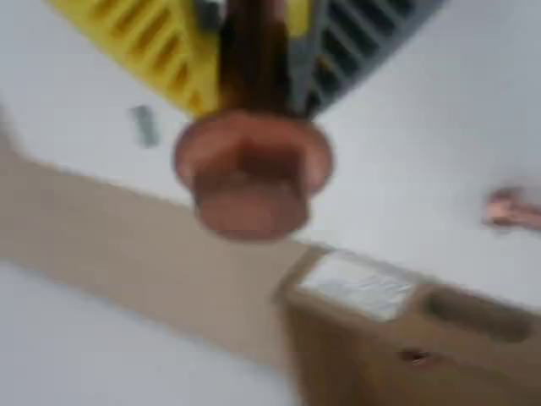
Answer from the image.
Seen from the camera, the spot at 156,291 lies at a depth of 31.3cm.
